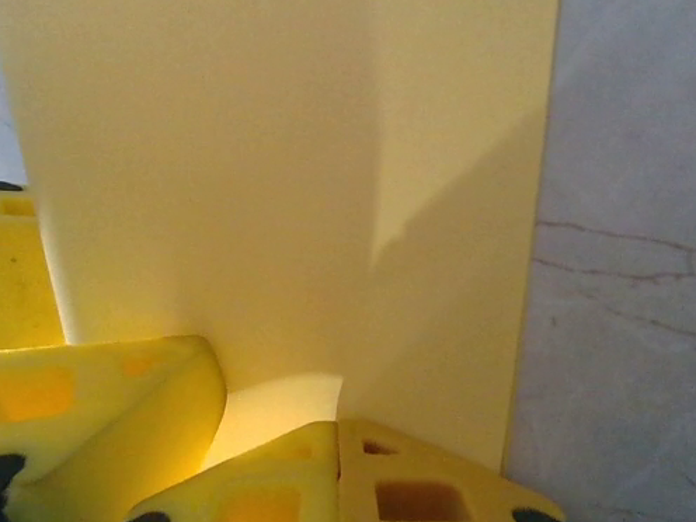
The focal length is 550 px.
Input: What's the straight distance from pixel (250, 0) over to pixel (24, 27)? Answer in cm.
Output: Approx. 3.7 centimetres
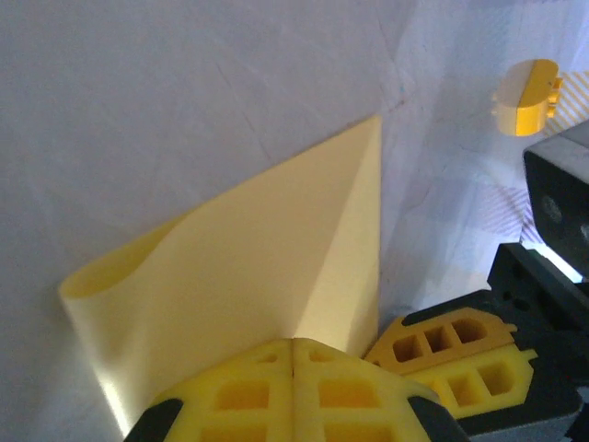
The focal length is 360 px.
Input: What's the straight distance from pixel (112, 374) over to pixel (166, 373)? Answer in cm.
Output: Approx. 1.1 centimetres
